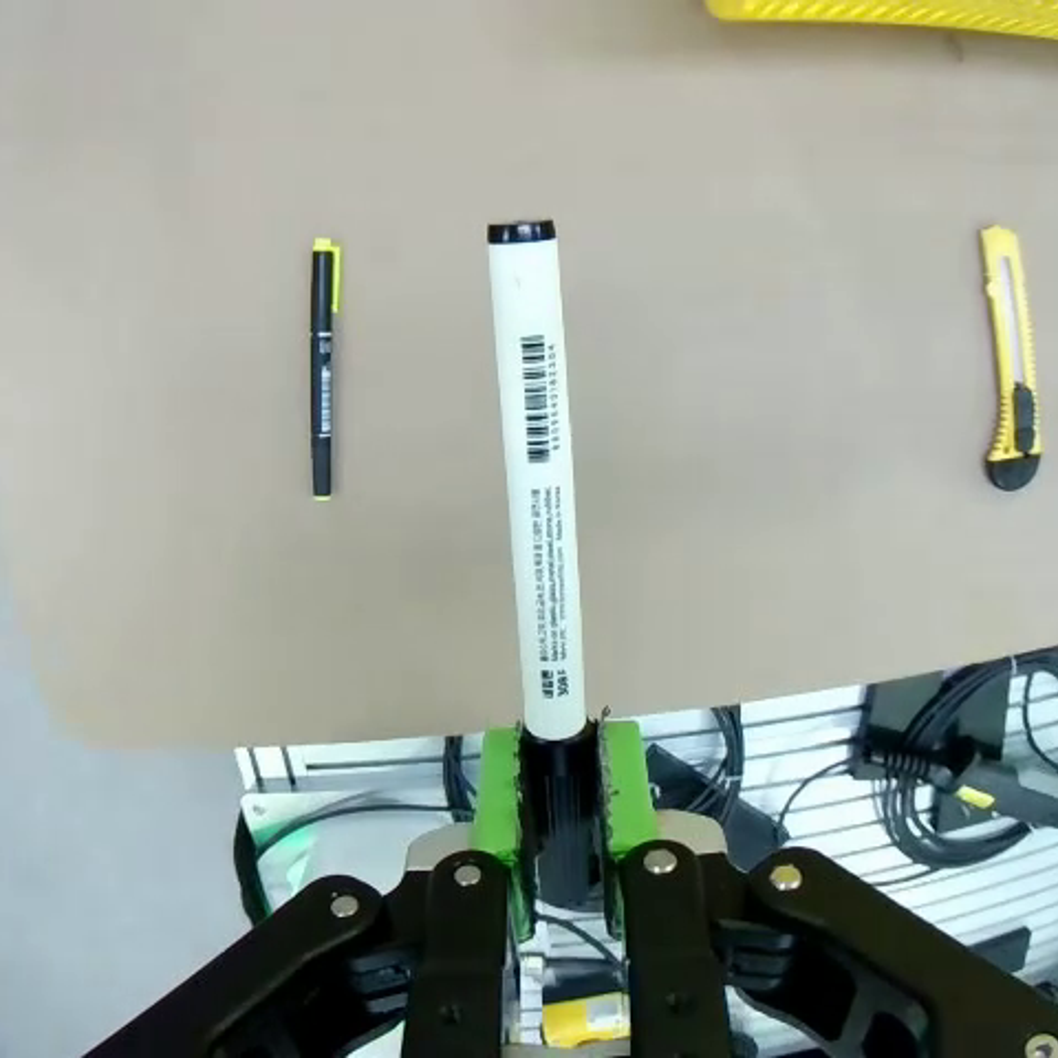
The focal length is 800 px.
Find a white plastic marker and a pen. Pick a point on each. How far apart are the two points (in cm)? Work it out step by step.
White plastic marker: pixel (523, 263), depth ≈ 10.3 cm
Pen: pixel (322, 252), depth ≈ 37.4 cm
Difference in the image plane ≈ 13.9 cm
Depth difference = 37.4 − 10.3 = 27.1 cm
Total distance = √(difference in the image plane² + depth difference²) = √(13.9² + 27.1²) = 30.5 cm
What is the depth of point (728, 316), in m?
0.38
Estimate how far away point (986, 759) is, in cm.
55.3
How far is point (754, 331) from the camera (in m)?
0.38
